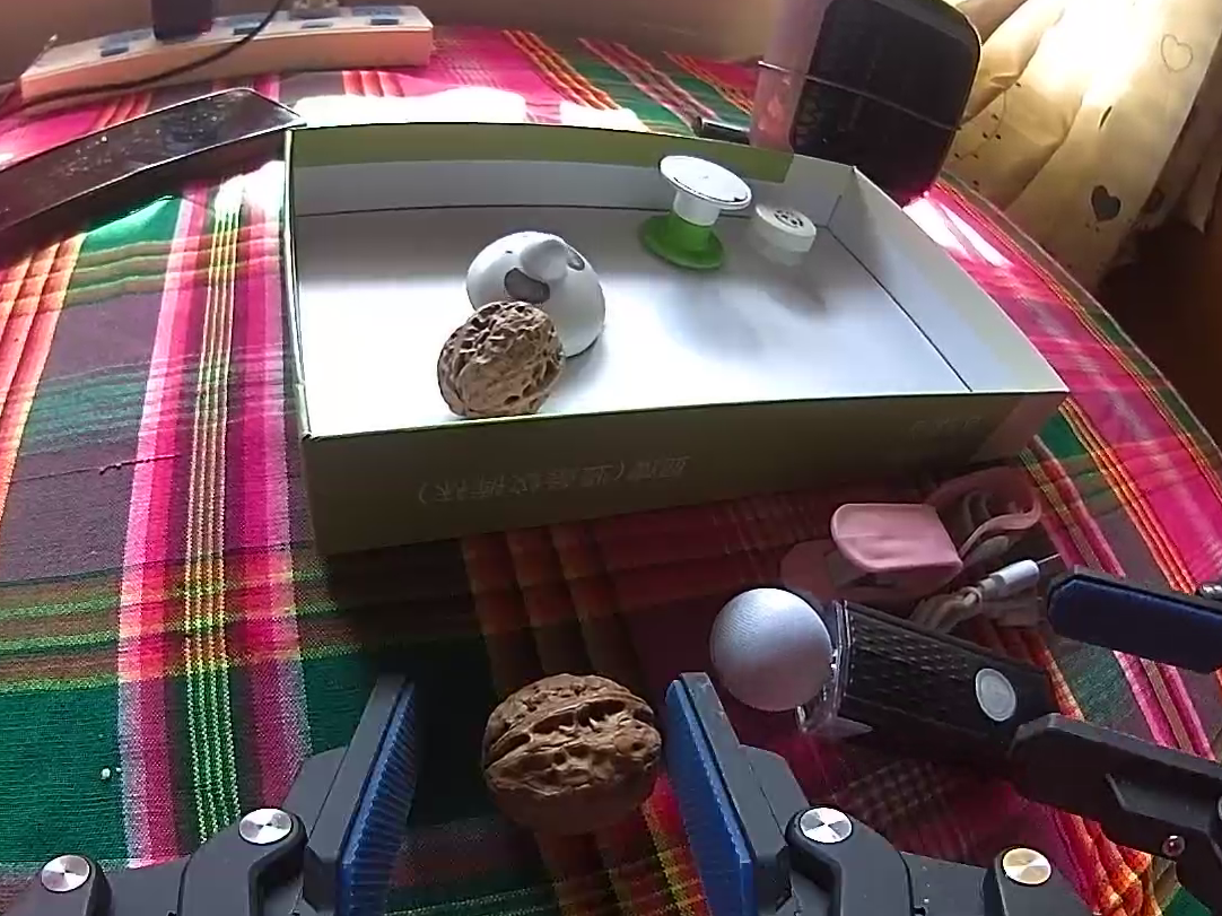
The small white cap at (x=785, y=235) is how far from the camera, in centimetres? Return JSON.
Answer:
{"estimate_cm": 23.7}
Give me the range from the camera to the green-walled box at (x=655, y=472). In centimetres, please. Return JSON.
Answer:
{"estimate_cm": 15.0}
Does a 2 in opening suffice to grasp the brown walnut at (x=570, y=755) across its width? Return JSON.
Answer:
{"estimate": true}
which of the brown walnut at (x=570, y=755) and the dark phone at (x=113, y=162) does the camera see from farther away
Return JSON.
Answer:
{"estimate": "dark phone"}
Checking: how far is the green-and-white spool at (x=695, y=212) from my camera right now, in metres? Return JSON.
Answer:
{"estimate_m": 0.221}
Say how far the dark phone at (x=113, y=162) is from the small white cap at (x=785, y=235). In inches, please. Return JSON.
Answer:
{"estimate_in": 10.5}
